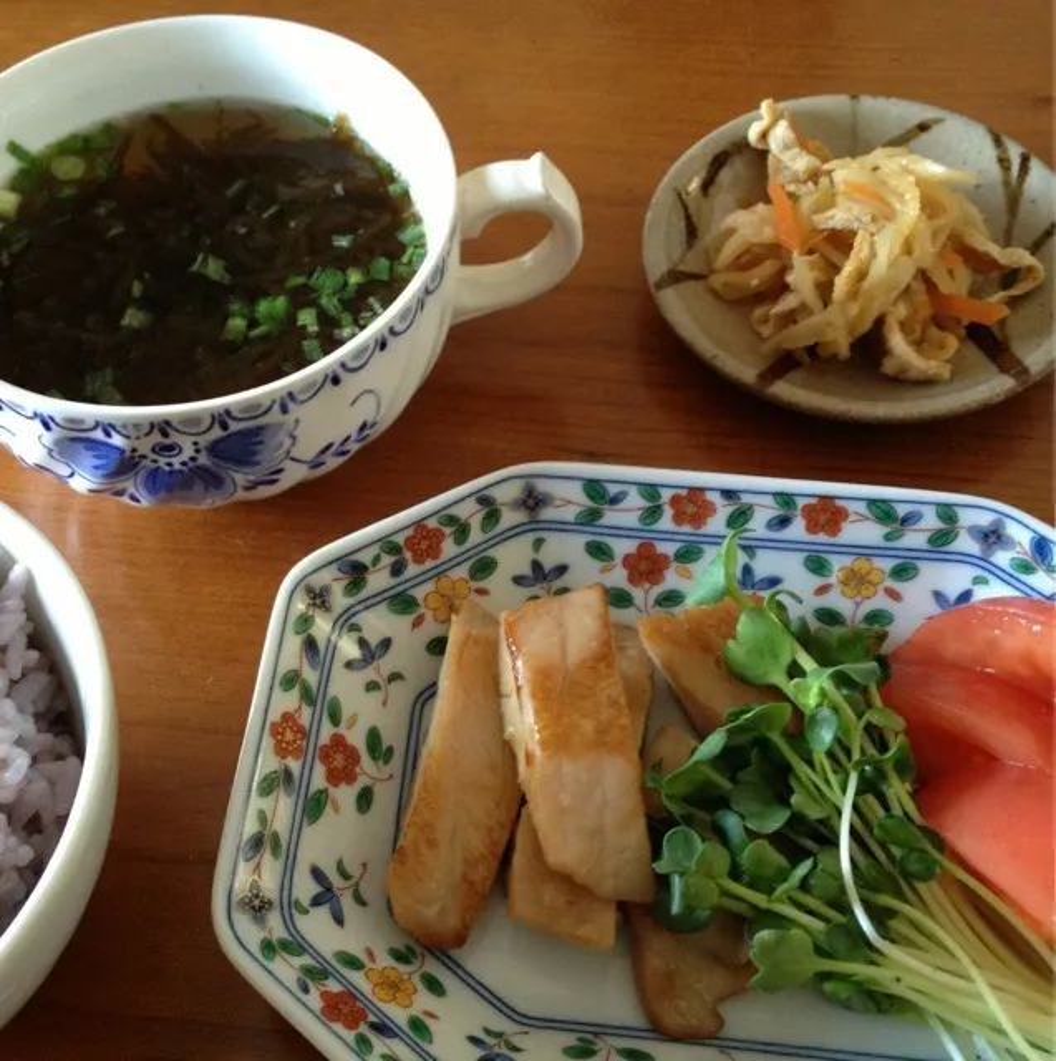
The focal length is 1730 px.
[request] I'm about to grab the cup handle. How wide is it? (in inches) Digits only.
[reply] 1
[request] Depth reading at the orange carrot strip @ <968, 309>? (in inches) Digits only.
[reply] 16
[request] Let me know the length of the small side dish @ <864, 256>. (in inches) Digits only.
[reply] 3
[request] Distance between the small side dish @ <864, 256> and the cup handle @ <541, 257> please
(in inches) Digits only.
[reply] 3
